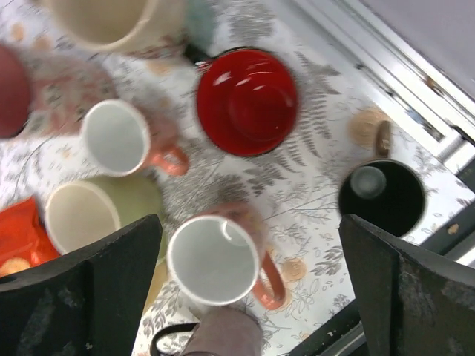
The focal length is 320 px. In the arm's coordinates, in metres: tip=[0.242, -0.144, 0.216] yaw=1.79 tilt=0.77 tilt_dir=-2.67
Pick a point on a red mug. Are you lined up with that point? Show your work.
Red mug: pixel (27, 90)
Where the gripper would land if lowered straight down: (297, 173)
Error right in the picture ~ -0.214 m
Error up in the picture ~ 0.080 m
Picture right, in the arm's axes = (cos(yaw), sin(yaw)) = (cos(1.79), sin(1.79)) = (-0.217, 0.976)
Picture up, in the arm's axes = (-sin(yaw), cos(yaw)) = (-0.976, -0.217)
Move = error right * picture right + error up * picture up = -0.214 * (-0.217, 0.976) + 0.080 * (-0.976, -0.217) = (-0.032, -0.226) m
New position = tip + move = (0.242, -0.144) + (-0.032, -0.226) = (0.210, -0.370) m
Distance to move = sqrt((-0.032)**2 + (-0.226)**2) = 0.228 m
Lined up (within 0.02 m)? 0.228 >= 0.02, so no
